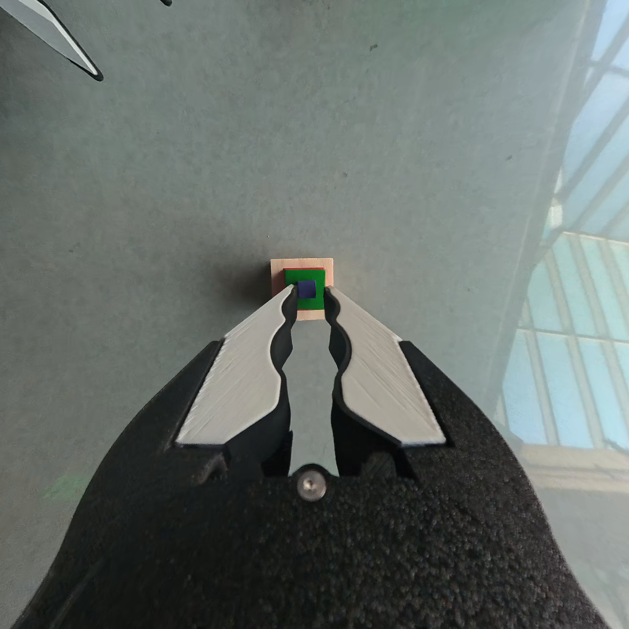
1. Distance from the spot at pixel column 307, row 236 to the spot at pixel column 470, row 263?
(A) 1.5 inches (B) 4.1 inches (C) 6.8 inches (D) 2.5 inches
(C) 6.8 inches
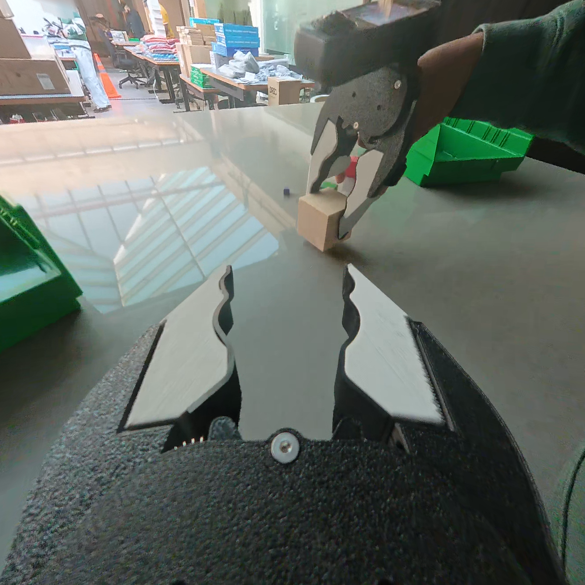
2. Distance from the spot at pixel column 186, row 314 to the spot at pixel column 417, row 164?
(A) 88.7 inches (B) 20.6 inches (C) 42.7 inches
(B) 20.6 inches
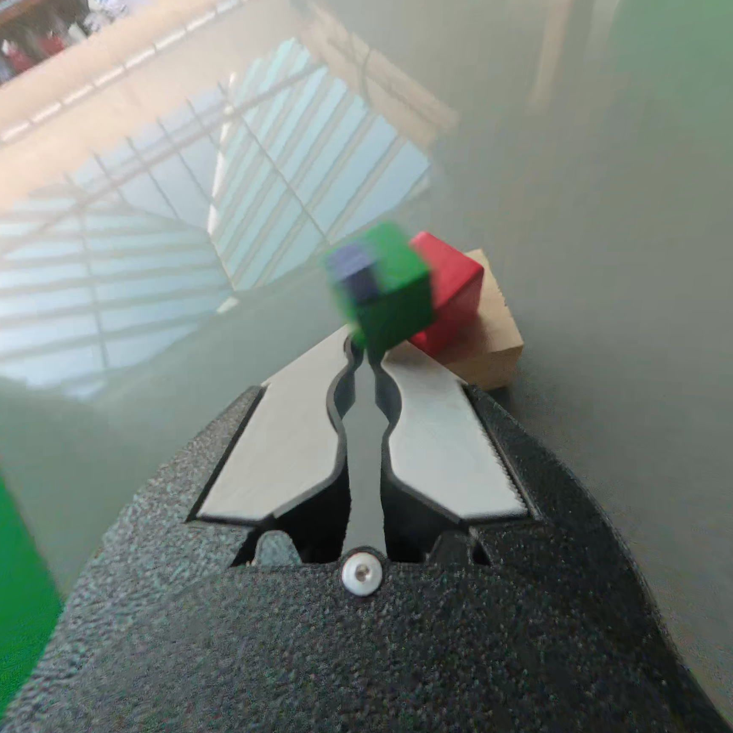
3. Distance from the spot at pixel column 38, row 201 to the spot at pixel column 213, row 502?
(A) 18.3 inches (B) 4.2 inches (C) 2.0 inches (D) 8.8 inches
(A) 18.3 inches
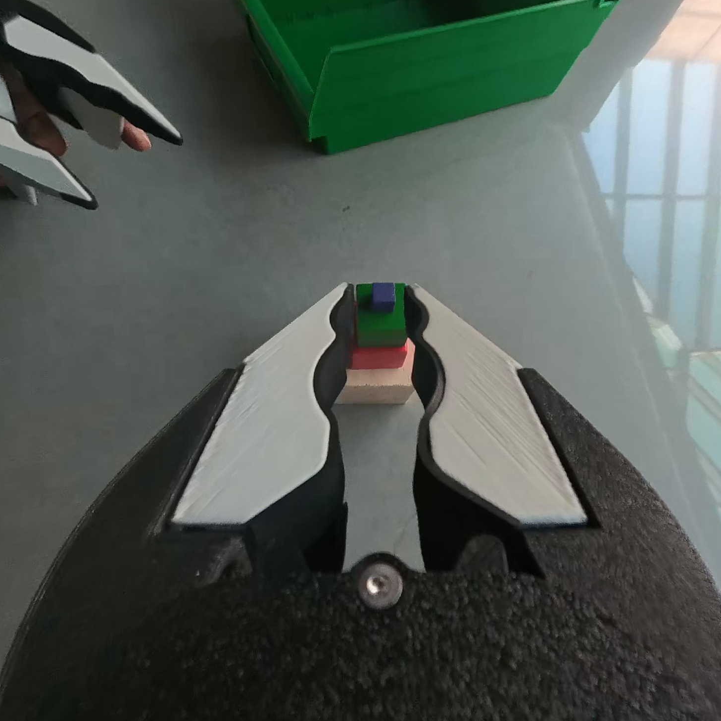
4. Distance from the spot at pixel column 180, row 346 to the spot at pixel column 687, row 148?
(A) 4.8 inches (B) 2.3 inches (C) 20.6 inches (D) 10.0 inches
(C) 20.6 inches
